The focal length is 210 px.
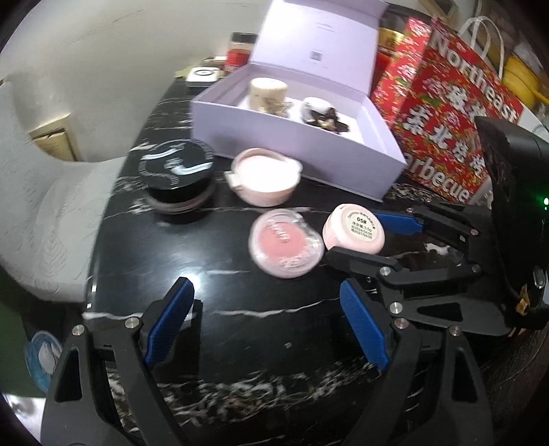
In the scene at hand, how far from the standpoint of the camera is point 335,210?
15.5 cm

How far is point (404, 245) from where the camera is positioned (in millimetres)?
188

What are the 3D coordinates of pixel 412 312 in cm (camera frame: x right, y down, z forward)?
(6.9, 4.4, 7.6)

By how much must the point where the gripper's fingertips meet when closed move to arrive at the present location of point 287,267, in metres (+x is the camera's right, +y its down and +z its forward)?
(0.014, -0.002, 0.013)

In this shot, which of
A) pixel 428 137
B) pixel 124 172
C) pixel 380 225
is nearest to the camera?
pixel 380 225

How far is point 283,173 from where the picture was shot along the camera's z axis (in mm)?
185

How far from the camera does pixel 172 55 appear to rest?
0.393 meters

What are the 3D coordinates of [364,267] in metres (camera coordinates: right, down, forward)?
(0.061, 0.030, 0.121)

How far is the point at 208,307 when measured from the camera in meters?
0.126

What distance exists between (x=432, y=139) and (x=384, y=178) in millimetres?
139

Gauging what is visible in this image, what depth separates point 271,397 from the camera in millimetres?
96

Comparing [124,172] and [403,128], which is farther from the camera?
[403,128]

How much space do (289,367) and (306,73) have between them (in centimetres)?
40.5

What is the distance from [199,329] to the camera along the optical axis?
116 mm

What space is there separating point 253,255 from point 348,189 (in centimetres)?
12.9

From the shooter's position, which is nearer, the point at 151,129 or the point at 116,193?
the point at 116,193

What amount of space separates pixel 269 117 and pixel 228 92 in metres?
0.129

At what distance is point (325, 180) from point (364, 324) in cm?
16.1

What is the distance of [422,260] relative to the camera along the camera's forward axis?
18.1cm

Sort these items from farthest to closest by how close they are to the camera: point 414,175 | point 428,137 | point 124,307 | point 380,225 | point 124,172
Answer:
point 414,175 → point 428,137 → point 124,172 → point 380,225 → point 124,307

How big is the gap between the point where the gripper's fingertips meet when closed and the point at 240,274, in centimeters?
2.4

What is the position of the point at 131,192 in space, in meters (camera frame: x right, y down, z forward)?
(-0.128, -0.026, 0.167)

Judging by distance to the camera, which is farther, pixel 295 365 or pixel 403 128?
pixel 403 128

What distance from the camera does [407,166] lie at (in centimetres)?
25.6

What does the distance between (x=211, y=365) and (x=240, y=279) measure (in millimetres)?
63

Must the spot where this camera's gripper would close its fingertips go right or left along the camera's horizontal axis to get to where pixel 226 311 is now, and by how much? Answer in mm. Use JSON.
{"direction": "left", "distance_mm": 26}

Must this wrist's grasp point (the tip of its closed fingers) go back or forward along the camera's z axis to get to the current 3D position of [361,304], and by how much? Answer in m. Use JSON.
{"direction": "back", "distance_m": 0.047}
